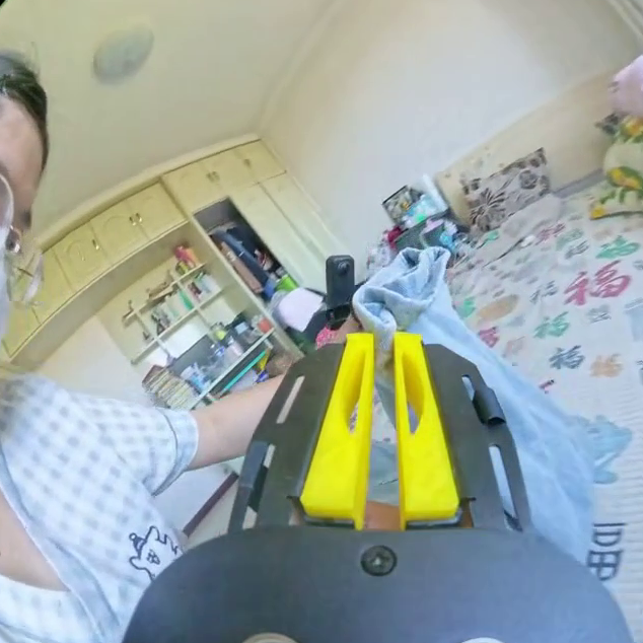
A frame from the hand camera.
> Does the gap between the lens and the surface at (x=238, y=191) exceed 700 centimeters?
No.
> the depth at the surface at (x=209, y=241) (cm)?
331.9
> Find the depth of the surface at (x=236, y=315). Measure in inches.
150.9
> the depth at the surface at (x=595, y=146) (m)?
1.272
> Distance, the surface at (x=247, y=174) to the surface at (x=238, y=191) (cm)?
29.8
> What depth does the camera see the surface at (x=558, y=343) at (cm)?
66.0
